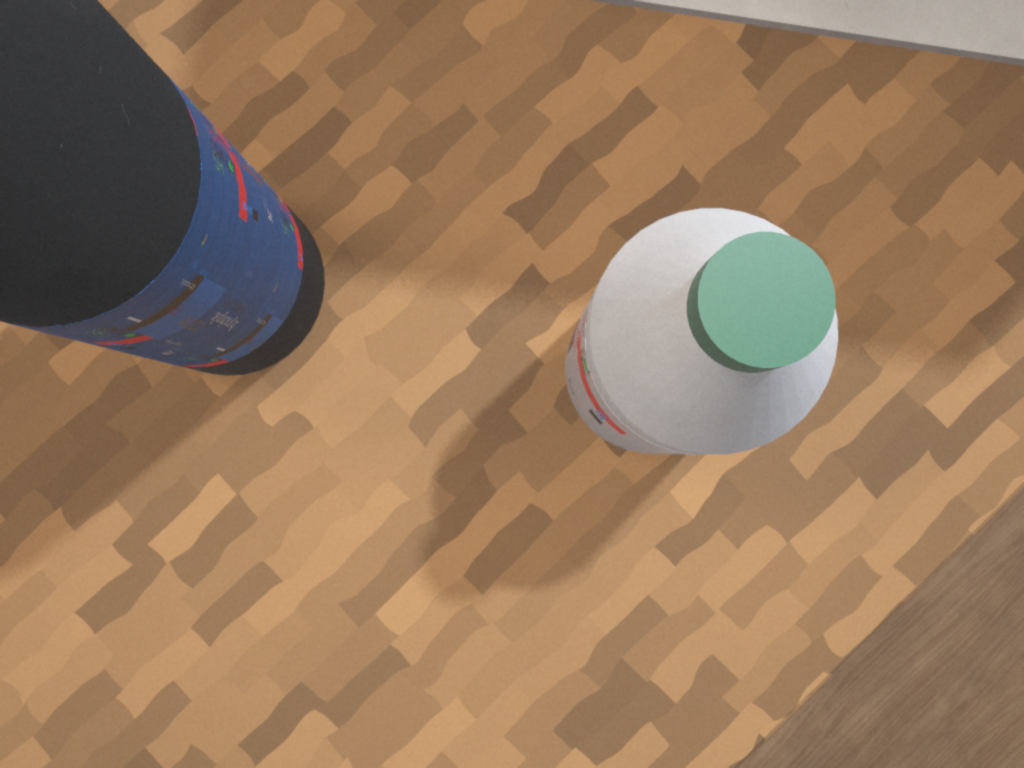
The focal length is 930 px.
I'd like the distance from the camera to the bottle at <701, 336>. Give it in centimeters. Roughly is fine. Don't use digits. twenty-one centimetres
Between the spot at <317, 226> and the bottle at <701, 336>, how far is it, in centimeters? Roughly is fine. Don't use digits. twenty-two centimetres
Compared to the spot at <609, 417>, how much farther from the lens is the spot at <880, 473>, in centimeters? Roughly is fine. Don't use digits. nine centimetres
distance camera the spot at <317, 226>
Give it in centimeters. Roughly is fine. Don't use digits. thirty-eight centimetres
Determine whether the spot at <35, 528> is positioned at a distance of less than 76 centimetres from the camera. yes
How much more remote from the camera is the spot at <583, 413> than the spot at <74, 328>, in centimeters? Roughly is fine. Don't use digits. twelve centimetres
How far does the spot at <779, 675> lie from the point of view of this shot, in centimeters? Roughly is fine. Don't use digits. thirty-seven centimetres
